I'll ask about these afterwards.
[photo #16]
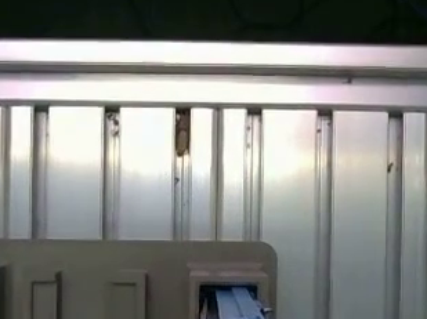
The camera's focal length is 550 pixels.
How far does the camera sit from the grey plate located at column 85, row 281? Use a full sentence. Relative to the camera, the grey plate located at column 85, row 281 sits at a depth of 11.5 inches.
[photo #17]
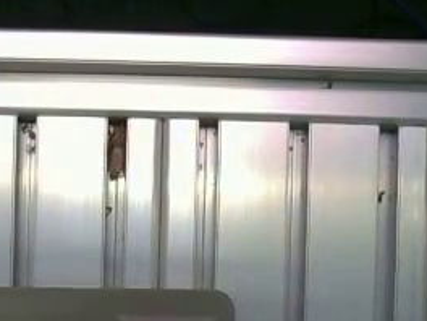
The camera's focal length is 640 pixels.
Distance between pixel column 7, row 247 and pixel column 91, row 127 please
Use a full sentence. distance from pixel column 7, row 247 to pixel column 91, row 127 is roughly 2.5 inches
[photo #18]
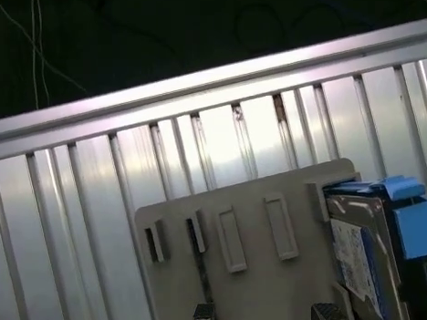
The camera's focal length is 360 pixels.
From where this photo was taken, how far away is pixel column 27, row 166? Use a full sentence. Relative to the camera, pixel column 27, row 166 sits at a depth of 14.0 inches.
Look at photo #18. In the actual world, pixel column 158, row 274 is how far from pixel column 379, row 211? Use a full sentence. Pixel column 158, row 274 and pixel column 379, row 211 are 8.6 inches apart.
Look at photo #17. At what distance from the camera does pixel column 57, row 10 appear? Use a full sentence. Pixel column 57, row 10 appears at a camera distance of 45.1 inches.
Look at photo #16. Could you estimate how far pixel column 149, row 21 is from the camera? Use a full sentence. The distance from the camera to pixel column 149, row 21 is 46.4 inches.
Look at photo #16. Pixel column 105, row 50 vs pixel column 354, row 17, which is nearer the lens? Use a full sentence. Between pixel column 105, row 50 and pixel column 354, row 17, the lens is nearest to pixel column 105, row 50.
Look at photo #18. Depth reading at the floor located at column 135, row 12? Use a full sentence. Relative to the camera, the floor located at column 135, row 12 sits at a depth of 48.6 inches.
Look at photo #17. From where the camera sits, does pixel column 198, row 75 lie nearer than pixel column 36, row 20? yes
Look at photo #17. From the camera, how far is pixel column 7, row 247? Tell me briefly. The depth at pixel column 7, row 247 is 10.7 inches.
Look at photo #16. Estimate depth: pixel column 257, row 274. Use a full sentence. In camera coordinates, pixel column 257, row 274 has a depth of 10.7 inches.
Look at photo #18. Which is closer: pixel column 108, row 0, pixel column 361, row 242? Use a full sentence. Between pixel column 108, row 0 and pixel column 361, row 242, the lens is nearest to pixel column 361, row 242.
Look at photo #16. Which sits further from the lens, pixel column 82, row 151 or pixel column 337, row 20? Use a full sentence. Between pixel column 337, row 20 and pixel column 82, row 151, the one lying at greater depth is pixel column 337, row 20.
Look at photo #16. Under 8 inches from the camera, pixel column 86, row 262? no
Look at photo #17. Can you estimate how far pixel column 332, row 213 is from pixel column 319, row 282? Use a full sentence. Measured in 3D, the distance from pixel column 319, row 282 to pixel column 332, row 213 is 1.2 inches.
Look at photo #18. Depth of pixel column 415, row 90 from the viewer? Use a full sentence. The photo places pixel column 415, row 90 at a depth of 13.2 inches.
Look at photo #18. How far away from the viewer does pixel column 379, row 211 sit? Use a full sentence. The camera sees pixel column 379, row 211 at a depth of 7.2 inches.
